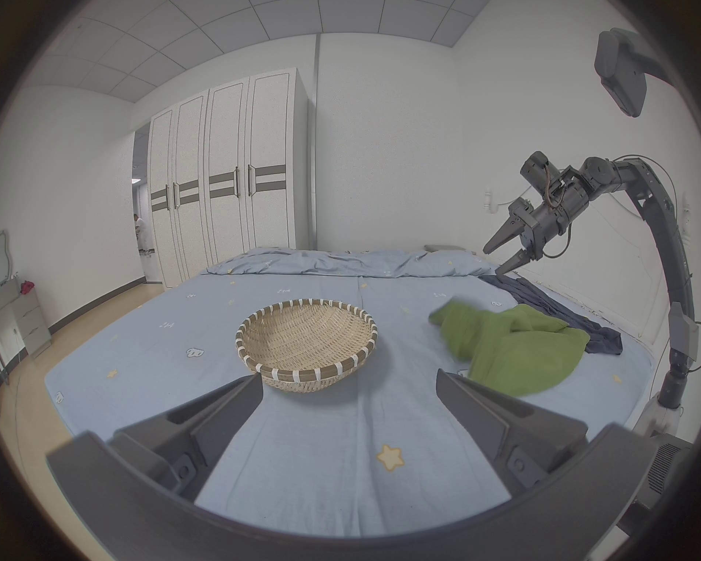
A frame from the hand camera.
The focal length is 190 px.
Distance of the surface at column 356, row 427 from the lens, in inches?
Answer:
The distance between the lens and the surface at column 356, row 427 is 9.1 in.
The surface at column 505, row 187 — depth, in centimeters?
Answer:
Along the camera's viewing axis, the surface at column 505, row 187 is 105.8 cm out.
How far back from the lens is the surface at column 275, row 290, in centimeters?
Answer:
The depth of the surface at column 275, row 290 is 72.4 cm.
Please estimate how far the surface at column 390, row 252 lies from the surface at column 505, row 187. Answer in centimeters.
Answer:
Straight-line distance, the surface at column 390, row 252 to the surface at column 505, row 187: 102.4 cm.
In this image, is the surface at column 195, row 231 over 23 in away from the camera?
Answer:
yes
